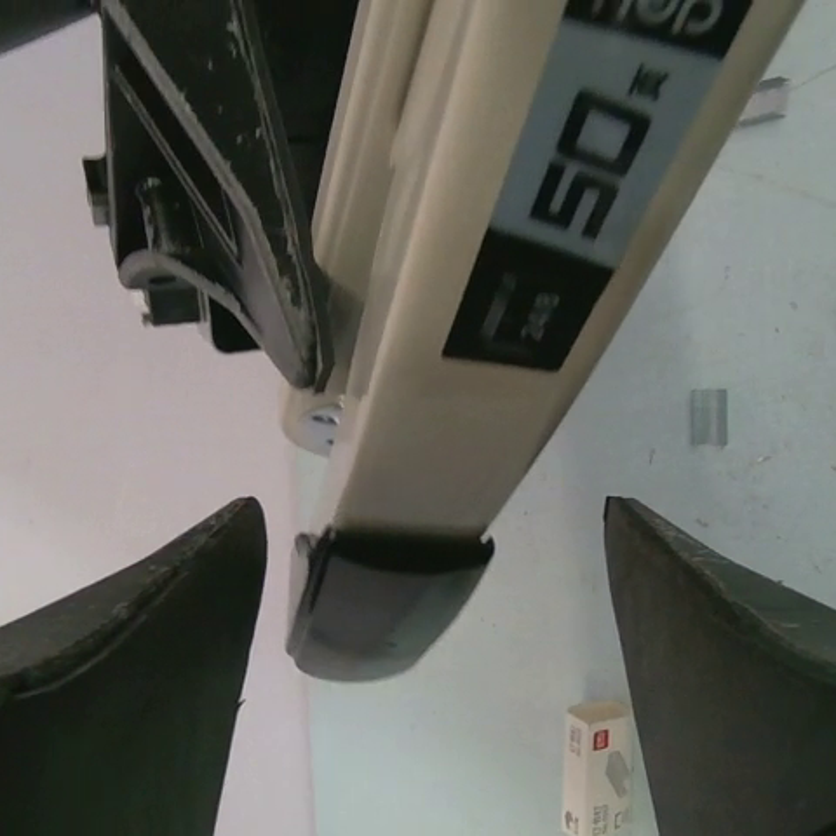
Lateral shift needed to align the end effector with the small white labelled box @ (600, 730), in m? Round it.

To be in line with the small white labelled box @ (600, 730), the fingertips should slide 0.07 m right.

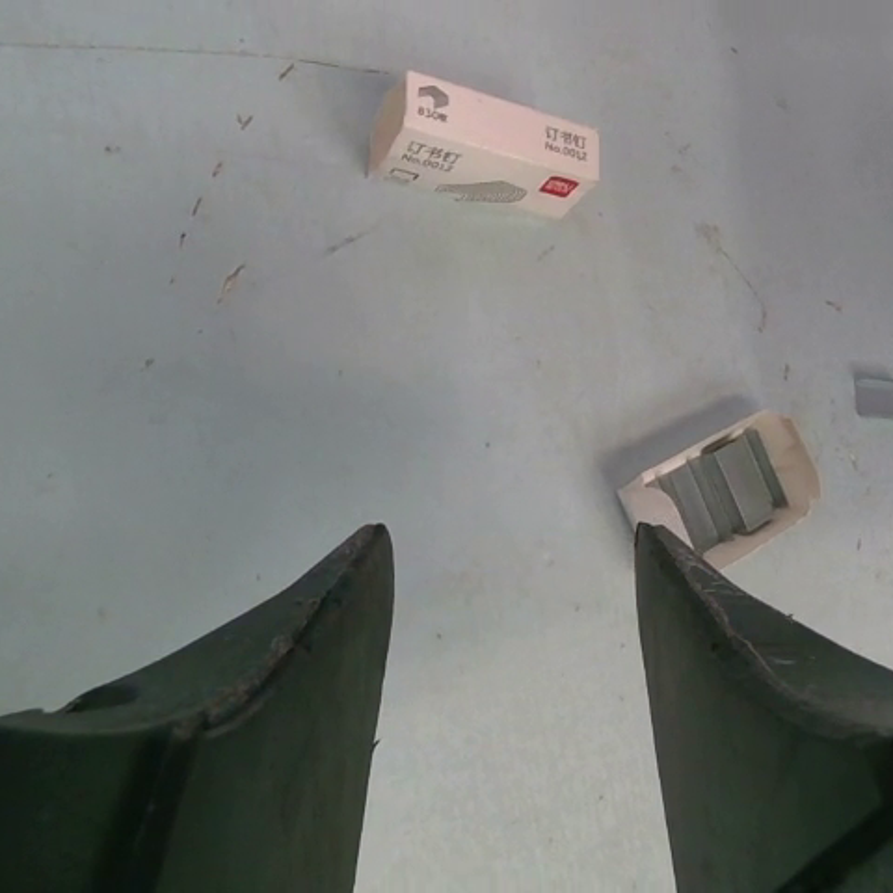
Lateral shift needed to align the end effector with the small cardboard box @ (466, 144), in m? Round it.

To be in line with the small cardboard box @ (466, 144), the fingertips should slide 0.01 m left.

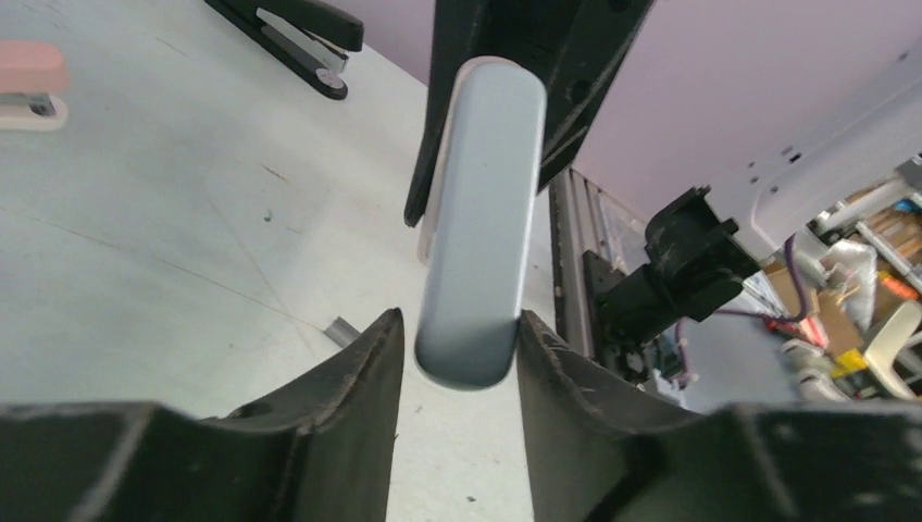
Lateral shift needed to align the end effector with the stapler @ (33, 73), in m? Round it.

To be in line with the stapler @ (33, 73), the fingertips should slide 0.22 m left.

